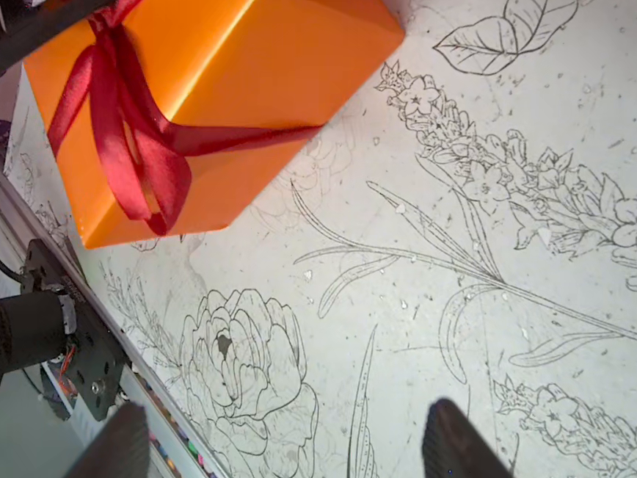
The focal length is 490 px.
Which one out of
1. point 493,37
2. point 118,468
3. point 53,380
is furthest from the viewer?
point 53,380

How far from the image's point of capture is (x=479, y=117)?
9.36 inches

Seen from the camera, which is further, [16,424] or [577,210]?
[16,424]

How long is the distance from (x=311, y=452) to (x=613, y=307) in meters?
0.191

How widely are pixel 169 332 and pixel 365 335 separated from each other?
0.187 m

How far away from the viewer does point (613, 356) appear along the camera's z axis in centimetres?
22.0

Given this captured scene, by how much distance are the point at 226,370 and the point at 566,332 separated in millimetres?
227

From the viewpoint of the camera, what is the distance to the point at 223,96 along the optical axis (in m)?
0.216

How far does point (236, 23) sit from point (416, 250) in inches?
5.64

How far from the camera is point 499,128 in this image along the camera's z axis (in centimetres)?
23.3

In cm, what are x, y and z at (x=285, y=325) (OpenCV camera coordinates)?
(-2.3, 4.9, 32.8)

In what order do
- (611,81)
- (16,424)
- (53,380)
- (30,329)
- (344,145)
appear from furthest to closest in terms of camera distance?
1. (16,424)
2. (53,380)
3. (30,329)
4. (344,145)
5. (611,81)

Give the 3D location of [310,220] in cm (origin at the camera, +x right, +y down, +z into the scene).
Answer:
(-0.6, -1.3, 30.8)

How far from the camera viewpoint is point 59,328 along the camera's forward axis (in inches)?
18.77

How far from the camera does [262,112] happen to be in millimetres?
243

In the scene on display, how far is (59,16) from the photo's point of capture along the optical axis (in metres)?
0.211

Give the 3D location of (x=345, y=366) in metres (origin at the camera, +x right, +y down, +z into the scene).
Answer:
(0.014, 0.065, 0.303)

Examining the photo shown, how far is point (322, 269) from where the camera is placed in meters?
0.306

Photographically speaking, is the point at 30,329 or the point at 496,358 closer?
the point at 496,358

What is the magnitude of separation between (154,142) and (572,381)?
0.205 metres

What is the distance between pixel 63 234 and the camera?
514 mm

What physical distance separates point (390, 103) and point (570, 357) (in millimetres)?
137

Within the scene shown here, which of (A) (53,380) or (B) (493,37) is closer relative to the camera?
(B) (493,37)
